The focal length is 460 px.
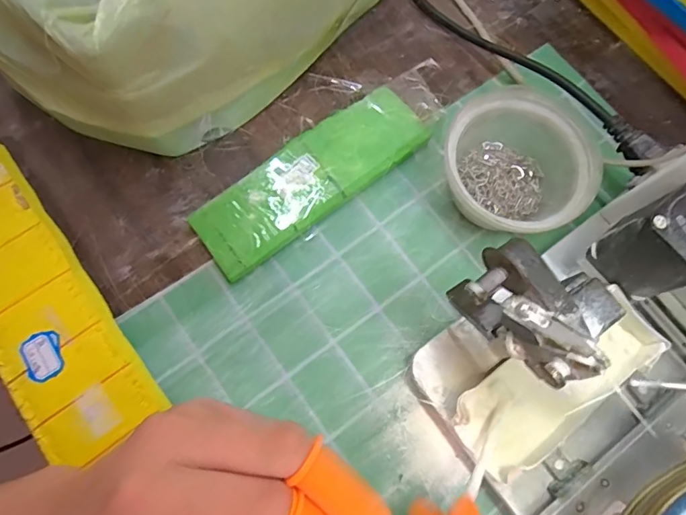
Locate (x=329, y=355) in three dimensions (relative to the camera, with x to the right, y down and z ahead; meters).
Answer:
(-0.009, 0.066, 0.307)

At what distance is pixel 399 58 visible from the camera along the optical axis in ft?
1.23

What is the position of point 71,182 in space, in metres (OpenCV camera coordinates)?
(-0.199, -0.055, 0.338)

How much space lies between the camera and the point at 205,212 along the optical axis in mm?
317

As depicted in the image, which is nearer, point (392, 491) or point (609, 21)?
point (392, 491)

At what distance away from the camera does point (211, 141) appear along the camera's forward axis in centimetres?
34.5

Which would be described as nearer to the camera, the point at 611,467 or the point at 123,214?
the point at 611,467

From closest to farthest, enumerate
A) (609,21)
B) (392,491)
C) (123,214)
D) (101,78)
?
(101,78) < (392,491) < (123,214) < (609,21)

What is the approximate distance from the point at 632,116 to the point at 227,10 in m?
0.32

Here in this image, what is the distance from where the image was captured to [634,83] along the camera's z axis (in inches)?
14.74

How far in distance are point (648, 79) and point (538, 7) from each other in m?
0.11

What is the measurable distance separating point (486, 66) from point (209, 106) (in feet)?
0.73

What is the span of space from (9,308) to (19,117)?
0.15m

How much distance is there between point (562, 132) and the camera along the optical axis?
30.8 cm

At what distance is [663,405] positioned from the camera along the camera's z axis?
27.2 centimetres

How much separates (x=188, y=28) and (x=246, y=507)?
249 mm

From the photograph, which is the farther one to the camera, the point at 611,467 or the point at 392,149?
the point at 392,149

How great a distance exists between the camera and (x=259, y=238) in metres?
0.32

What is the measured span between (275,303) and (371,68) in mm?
205

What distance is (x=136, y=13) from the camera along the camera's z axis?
241 mm

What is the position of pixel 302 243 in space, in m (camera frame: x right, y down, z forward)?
(-0.029, -0.010, 0.324)

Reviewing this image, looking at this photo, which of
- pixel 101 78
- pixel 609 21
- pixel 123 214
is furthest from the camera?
pixel 609 21

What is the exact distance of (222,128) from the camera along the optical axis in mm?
345
